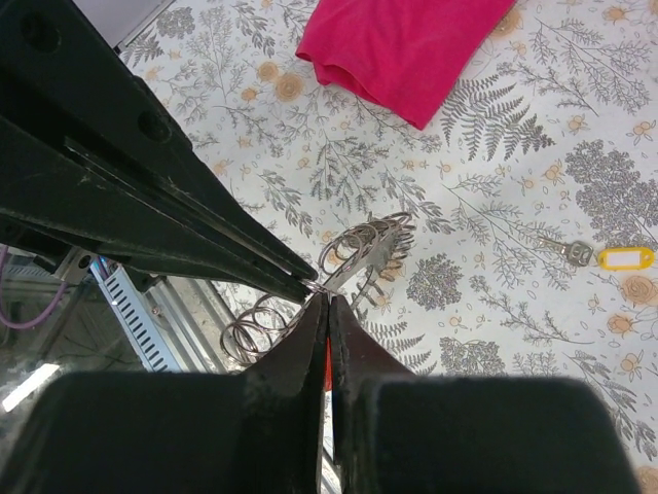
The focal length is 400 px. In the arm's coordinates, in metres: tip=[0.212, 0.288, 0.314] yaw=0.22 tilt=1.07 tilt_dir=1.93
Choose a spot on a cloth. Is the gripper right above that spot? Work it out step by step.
Cloth: at (398, 54)
Spot straight below the gripper: (403, 317)
Gap right in the image ≈ 0.007 m
Gap up in the image ≈ 0.298 m
Image right, in the arm's axes = (cos(yaw), sin(yaw)) = (cos(0.22), sin(0.22)) = (0.976, 0.218)
Image up, in the arm's axes = (-sin(yaw), cos(yaw)) = (-0.218, 0.976)
Move = gap right · image right + gap up · image up = 0.007 · (0.976, 0.218) + 0.298 · (-0.218, 0.976) = (-0.058, 0.292) m
Goal = tip + move = (0.212, 0.288) + (-0.058, 0.292) = (0.154, 0.580) m
Length of the move = √((-0.058)² + 0.292²) = 0.298 m
Lined up (within 0.02 m)? 0.298 ≥ 0.02, so no
